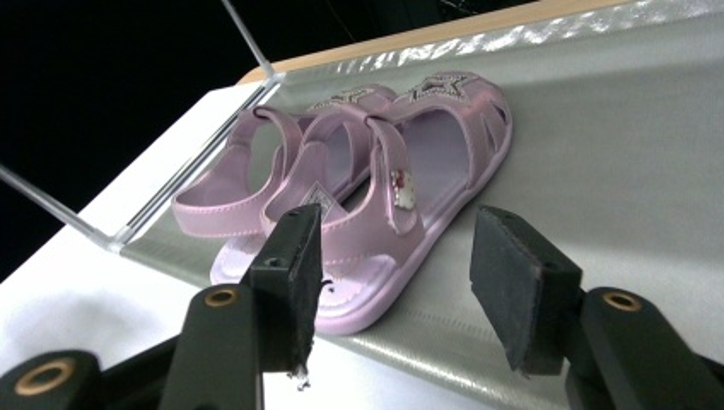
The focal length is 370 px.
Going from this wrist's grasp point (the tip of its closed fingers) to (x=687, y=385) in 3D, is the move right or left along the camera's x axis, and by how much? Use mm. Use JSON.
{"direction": "right", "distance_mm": 33}

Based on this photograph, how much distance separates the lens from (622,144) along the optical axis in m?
0.18

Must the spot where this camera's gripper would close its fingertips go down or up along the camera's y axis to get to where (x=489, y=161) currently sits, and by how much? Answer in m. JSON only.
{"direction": "up", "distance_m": 0.029}

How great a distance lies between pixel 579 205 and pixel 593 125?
0.179 feet

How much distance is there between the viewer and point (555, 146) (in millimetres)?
193

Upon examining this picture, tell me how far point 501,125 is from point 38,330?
39.1 cm

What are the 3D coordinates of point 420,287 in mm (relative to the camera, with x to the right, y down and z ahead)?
(28, 39, 173)

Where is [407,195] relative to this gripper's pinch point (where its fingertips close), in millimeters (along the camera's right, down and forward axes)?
(9, -10, 35)

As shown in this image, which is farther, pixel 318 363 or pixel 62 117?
pixel 62 117

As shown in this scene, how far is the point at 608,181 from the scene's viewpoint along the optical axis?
6.55 inches

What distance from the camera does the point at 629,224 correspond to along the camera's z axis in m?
0.15

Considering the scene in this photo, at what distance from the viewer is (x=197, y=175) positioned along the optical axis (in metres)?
0.37

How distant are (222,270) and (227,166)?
0.06 meters

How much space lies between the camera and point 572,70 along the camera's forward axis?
22.6 cm

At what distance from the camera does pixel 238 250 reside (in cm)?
21.6

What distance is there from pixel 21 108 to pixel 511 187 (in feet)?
3.15

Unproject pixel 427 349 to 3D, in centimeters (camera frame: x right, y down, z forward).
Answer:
(2.7, 5.8, 14.9)

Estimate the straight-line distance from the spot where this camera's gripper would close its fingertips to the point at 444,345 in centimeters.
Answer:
6.6

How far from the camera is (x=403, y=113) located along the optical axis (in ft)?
0.60

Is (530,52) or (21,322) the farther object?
(21,322)

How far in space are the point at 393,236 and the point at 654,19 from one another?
0.726ft

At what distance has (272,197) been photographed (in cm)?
17.5

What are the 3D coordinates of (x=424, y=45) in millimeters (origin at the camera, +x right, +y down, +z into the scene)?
(55, -140, 326)

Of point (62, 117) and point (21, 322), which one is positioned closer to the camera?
point (21, 322)

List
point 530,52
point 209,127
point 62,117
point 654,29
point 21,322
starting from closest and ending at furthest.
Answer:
point 654,29
point 530,52
point 21,322
point 209,127
point 62,117

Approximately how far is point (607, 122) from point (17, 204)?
987 millimetres

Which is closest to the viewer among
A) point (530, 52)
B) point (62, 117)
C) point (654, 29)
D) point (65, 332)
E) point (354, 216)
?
point (354, 216)
